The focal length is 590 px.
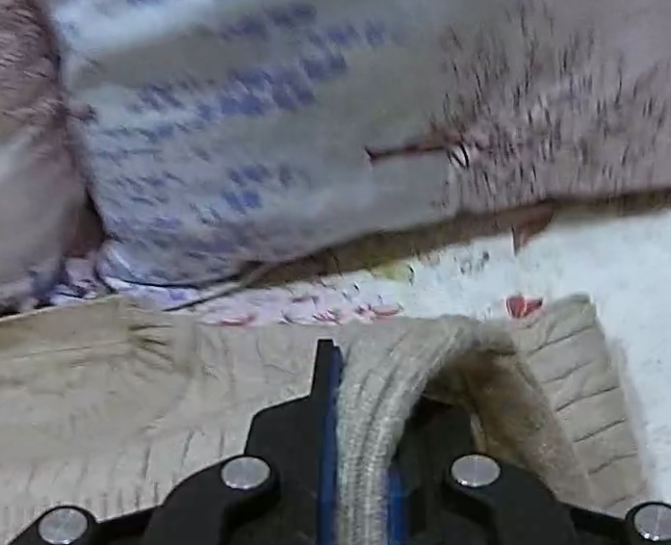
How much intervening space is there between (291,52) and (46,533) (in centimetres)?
19.3

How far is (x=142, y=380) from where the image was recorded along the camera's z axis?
0.25 meters

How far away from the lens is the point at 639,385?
19.5cm

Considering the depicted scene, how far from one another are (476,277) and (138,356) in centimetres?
15.7

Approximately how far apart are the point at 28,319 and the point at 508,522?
0.27 meters

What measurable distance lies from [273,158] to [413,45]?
75 mm

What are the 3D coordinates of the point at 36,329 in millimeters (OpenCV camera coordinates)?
(-153, 32, 277)

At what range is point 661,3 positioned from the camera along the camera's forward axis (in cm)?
18.7

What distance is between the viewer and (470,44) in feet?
0.69

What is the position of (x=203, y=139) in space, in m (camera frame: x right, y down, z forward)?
(-0.057, -0.056, 0.246)

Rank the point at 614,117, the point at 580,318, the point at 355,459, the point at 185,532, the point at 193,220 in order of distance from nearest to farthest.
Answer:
the point at 185,532, the point at 355,459, the point at 580,318, the point at 614,117, the point at 193,220

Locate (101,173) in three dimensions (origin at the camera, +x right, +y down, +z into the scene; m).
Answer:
(-0.114, -0.046, 0.270)

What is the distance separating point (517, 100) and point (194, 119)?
135mm

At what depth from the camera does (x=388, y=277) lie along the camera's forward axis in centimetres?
27.3

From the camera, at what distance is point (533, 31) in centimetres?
20.4

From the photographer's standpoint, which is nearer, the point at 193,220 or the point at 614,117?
the point at 614,117

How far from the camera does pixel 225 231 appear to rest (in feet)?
0.87

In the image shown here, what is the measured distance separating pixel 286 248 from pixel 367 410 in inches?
7.18

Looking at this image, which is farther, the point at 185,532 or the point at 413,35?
the point at 413,35

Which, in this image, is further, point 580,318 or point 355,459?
point 580,318

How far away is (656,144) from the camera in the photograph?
226 mm

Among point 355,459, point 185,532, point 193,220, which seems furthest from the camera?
point 193,220

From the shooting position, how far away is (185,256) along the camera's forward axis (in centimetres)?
28.0
